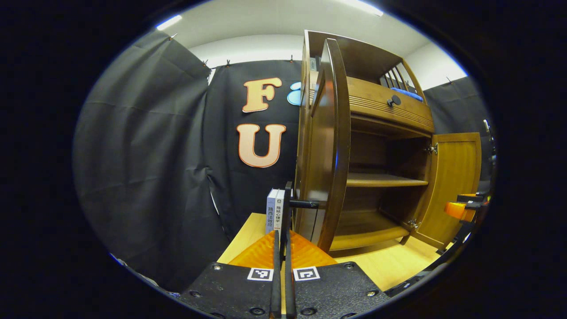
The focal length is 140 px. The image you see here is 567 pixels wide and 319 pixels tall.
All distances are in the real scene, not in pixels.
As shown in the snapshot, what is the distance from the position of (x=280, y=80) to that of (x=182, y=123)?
386 millimetres

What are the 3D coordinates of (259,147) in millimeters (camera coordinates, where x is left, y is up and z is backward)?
(78, 54, -459)

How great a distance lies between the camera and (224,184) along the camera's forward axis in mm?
479

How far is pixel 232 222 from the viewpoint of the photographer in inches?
19.21

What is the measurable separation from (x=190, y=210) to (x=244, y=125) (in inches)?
15.83

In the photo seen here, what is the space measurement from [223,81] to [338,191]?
1.947 ft

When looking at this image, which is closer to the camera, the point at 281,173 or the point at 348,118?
the point at 348,118

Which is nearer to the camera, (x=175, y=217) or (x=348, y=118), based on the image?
(x=348, y=118)

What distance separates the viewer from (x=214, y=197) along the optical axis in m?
0.48

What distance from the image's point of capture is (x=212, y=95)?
1.473 ft

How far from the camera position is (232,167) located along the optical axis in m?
0.47

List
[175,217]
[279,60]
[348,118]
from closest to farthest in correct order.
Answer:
[348,118] < [175,217] < [279,60]

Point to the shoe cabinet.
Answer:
[385,133]

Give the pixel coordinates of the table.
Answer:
(376, 270)

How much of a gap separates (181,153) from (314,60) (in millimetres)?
500

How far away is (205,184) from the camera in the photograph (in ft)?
1.51

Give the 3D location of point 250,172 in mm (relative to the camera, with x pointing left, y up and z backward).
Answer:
(109, -42, -471)

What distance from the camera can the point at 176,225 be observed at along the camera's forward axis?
0.35 meters

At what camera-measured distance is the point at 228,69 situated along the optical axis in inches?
17.51
